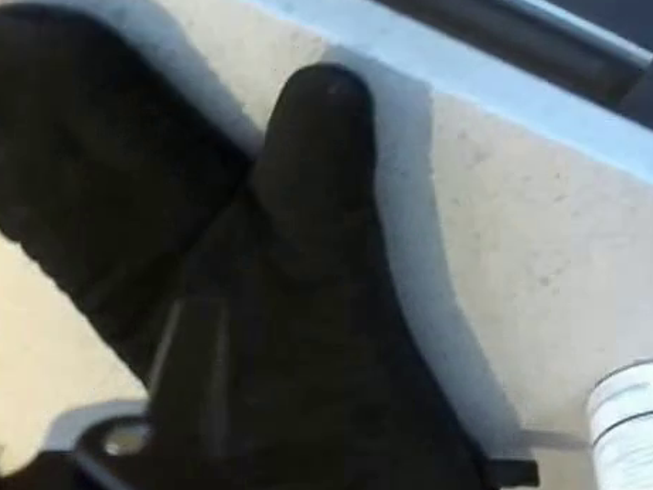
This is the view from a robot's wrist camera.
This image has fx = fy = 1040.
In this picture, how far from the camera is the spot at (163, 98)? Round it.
About 0.41 m.

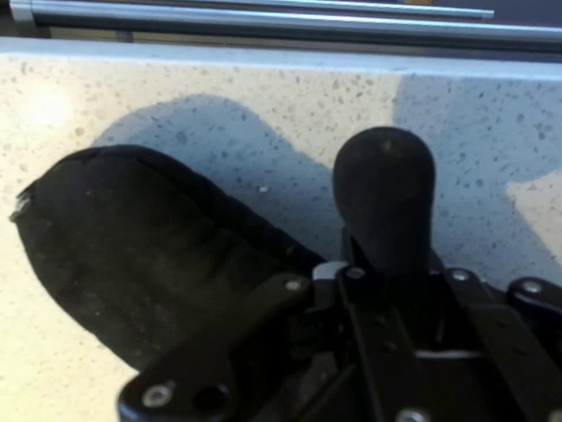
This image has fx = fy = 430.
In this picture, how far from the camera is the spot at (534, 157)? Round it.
About 0.20 m.

